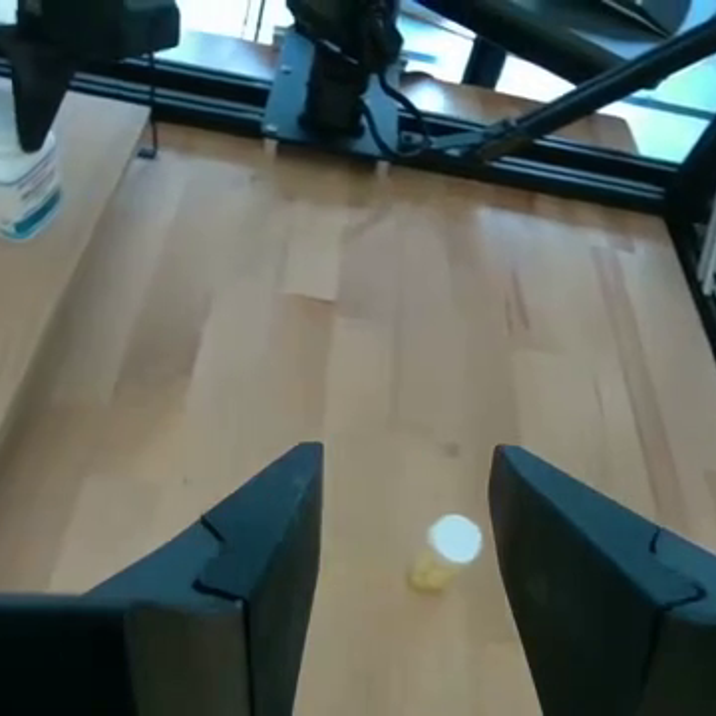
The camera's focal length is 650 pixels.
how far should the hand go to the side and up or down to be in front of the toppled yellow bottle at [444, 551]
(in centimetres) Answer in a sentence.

The in-plane displacement between the gripper axis and the toppled yellow bottle at [444, 551] amounts to 3.8 centimeters right and 15.3 centimeters down.

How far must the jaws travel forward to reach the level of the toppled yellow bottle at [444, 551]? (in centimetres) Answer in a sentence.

Along the tool axis, the toppled yellow bottle at [444, 551] sits beyond the tool tip by 18.8 centimeters.

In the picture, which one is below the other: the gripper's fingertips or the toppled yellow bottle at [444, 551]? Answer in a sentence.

The toppled yellow bottle at [444, 551] appears below the gripper's fingertips in the picture.

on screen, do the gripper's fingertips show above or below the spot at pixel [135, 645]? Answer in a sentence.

In the image, the gripper's fingertips are above the spot at pixel [135, 645].

